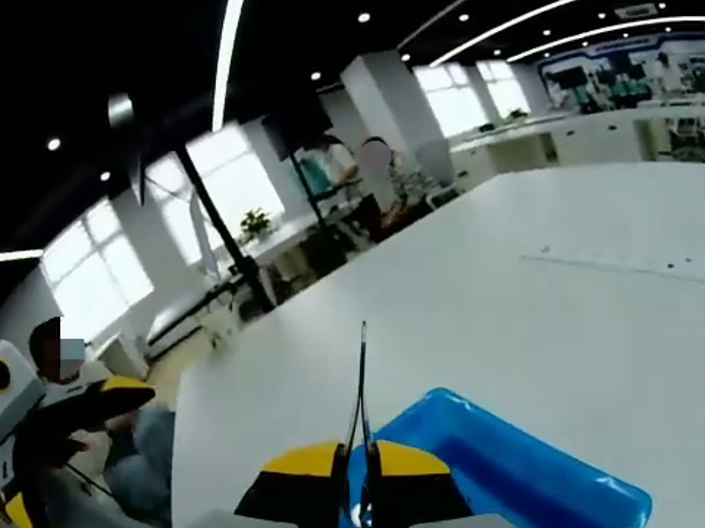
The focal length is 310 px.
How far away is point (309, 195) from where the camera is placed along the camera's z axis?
1.87 meters

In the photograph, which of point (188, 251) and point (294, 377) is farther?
point (188, 251)

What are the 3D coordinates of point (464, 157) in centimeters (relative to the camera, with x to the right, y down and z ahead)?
(117.7, -114.6, 300.0)

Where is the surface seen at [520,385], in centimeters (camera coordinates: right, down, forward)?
(14.3, 9.9, 21.9)

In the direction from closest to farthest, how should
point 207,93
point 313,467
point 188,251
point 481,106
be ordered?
point 313,467 → point 207,93 → point 188,251 → point 481,106

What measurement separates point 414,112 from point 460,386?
418.1 cm

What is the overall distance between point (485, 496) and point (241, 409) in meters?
0.34

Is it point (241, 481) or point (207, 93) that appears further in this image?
point (207, 93)

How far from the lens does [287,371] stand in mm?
420

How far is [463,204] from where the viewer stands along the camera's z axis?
0.83 m

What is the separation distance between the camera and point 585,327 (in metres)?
0.23

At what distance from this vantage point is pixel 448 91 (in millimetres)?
4974

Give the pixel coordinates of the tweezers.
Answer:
(362, 373)

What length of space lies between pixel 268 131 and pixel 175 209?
2.67 metres

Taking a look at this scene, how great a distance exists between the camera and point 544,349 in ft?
0.79

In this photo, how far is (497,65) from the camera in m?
5.37

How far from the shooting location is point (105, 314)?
3.39 m

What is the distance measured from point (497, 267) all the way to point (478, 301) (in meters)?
0.09
